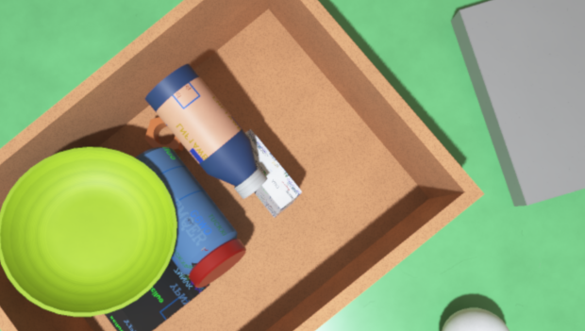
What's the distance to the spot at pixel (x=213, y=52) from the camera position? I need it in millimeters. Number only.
566

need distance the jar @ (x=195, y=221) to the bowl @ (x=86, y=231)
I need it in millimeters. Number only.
101

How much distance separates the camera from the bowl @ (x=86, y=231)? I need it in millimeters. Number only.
451

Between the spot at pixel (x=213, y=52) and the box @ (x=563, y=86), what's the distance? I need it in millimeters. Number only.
371

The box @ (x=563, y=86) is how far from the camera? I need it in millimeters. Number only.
530

